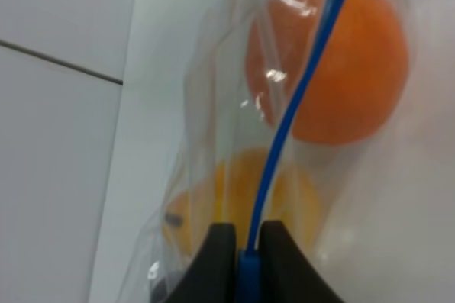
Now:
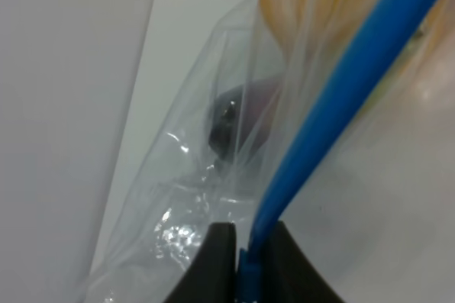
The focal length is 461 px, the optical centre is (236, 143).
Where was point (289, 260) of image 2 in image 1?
on the gripper
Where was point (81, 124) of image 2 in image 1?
[50, 295]
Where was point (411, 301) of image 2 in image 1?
out of view
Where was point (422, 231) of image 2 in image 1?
out of view
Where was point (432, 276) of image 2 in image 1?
out of view
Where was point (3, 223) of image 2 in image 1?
out of view
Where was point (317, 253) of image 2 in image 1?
out of view
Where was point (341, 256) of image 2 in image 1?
out of view
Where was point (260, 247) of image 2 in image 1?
on the gripper
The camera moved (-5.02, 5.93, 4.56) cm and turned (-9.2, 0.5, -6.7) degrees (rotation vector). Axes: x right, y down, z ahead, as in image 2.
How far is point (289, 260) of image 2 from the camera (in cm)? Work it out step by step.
In image 1: it moves with the camera, so can't triangulate
Estimated depth ≈ 9.9 cm
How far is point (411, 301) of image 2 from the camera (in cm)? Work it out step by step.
In image 1: out of view, so can't triangulate
Estimated depth ≈ 17.4 cm
